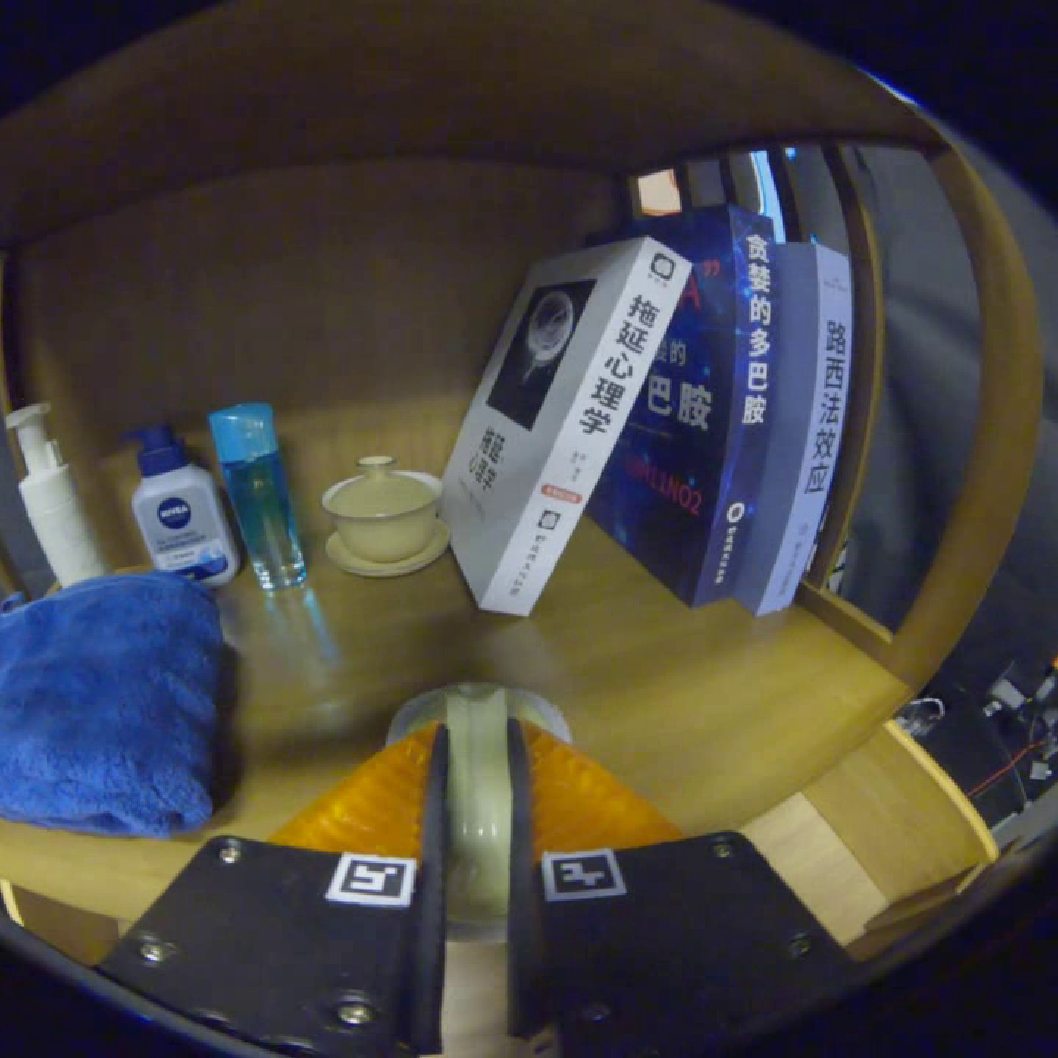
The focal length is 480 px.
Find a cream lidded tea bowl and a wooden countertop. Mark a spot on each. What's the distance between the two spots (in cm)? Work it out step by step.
Cream lidded tea bowl: pixel (381, 509), depth ≈ 28.7 cm
Wooden countertop: pixel (689, 675), depth ≈ 22.5 cm
Difference in the image plane ≈ 19.7 cm
Depth difference = 28.7 − 22.5 = 6.2 cm
Straight-line distance = √(difference in the image plane² + depth difference²) = √(19.7² + 6.2²) = 20.7 cm
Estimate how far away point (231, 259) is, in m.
0.256
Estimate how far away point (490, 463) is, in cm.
30.2
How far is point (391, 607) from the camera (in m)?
0.291
